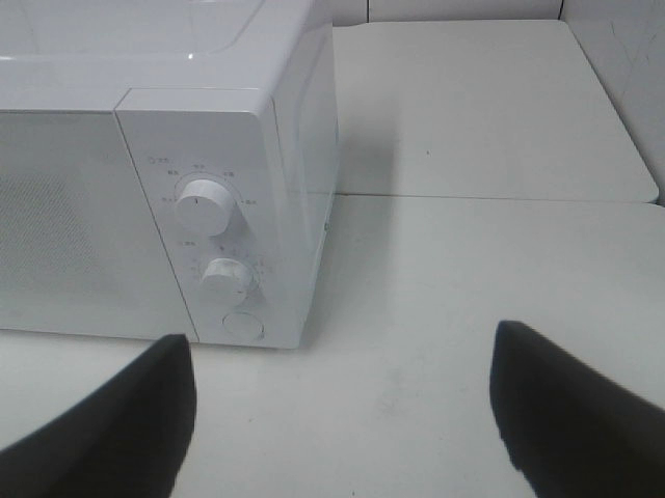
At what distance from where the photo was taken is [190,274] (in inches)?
13.57

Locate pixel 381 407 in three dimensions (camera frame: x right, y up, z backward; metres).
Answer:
(0.034, -0.124, -0.364)

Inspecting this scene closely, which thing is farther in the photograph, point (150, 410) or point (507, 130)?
point (507, 130)

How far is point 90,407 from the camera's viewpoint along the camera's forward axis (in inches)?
3.26

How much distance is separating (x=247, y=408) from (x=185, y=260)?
116 millimetres

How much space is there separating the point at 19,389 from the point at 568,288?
0.439 m

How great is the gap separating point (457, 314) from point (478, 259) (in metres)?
0.069

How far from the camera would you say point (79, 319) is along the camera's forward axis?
39.9cm

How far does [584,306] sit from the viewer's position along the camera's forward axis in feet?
1.396

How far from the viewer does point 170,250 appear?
331 mm

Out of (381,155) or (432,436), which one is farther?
(381,155)

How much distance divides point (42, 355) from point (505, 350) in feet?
1.315

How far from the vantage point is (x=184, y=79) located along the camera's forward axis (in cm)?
29.8

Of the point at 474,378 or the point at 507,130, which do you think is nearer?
the point at 474,378

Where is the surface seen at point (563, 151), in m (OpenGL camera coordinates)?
(0.264, 0.089, -0.597)

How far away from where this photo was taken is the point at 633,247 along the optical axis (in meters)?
0.476

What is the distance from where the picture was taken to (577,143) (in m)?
0.608

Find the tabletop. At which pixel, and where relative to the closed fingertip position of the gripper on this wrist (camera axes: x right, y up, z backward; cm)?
(499, 192), offset (17.3, 7.0, -42.1)
